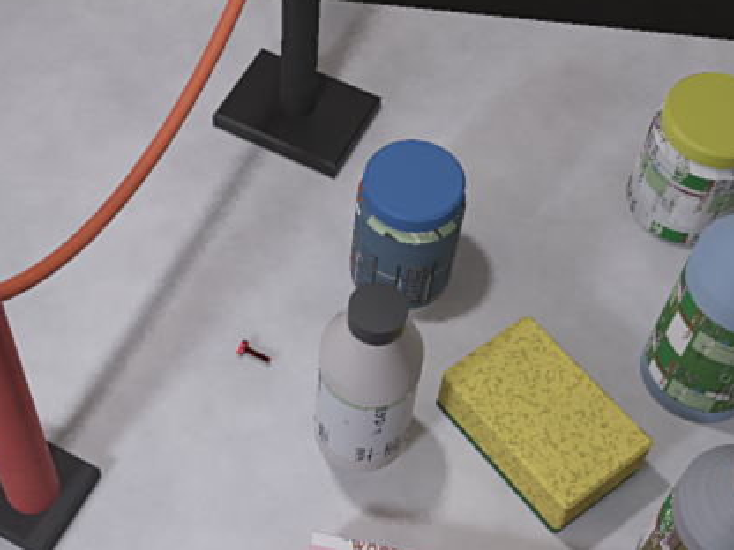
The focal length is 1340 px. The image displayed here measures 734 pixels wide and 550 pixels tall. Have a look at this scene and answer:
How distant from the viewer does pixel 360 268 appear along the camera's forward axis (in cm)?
80.6

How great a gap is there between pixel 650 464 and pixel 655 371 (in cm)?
5.4

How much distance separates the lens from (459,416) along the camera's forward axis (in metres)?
0.774

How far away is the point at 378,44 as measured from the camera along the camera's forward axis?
94.1 cm

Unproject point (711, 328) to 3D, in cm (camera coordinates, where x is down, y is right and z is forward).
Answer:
(2.8, 18.1, 72.2)

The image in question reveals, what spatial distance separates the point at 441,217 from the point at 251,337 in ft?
0.477

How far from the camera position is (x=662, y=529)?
696 millimetres

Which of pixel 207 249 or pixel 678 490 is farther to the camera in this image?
pixel 207 249

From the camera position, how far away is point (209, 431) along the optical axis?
2.542ft

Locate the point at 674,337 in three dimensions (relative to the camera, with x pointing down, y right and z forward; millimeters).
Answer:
(34, 169, 756)

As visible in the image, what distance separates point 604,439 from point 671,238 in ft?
0.557

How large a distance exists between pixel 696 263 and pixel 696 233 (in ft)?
0.460

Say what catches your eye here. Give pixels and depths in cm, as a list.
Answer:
- sponge (542,423): 74.9 cm
- bottle (367,379): 68.2 cm
- jar (408,219): 74.4 cm

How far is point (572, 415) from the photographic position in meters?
0.754

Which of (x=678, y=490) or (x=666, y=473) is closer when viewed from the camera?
(x=678, y=490)

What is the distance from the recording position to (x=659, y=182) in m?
0.828

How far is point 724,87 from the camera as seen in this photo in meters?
0.815
